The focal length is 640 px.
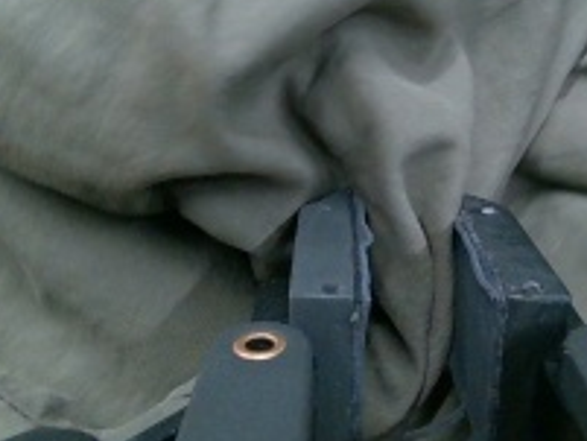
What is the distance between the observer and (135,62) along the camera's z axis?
0.095 metres

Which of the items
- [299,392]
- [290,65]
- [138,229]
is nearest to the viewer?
[299,392]

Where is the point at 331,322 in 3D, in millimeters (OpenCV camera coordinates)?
(5, 12, 76)

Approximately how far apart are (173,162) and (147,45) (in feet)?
0.057

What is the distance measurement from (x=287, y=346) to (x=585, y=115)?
0.107 m

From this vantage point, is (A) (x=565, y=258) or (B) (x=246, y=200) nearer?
(B) (x=246, y=200)

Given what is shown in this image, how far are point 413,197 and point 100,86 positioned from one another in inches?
1.95

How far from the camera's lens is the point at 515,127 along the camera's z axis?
11.4 cm

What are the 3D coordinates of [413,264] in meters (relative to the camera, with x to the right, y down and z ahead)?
(0.018, 0.006, 0.092)

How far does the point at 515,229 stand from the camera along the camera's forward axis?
0.297ft

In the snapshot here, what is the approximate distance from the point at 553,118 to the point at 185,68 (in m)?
0.088

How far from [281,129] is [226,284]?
0.030 meters

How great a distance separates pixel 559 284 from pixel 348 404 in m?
0.029

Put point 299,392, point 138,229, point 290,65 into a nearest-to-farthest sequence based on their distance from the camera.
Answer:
point 299,392 < point 290,65 < point 138,229

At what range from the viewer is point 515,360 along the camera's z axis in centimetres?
7.3

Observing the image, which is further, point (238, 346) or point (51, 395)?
point (51, 395)

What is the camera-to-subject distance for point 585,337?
0.226 ft

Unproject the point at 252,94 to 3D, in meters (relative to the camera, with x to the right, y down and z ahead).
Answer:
(-0.006, -0.019, 0.095)

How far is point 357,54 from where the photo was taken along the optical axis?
0.095 metres

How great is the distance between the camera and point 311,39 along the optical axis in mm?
94

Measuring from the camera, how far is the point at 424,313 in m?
0.091

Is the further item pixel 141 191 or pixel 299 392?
pixel 141 191

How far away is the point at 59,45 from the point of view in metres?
0.098
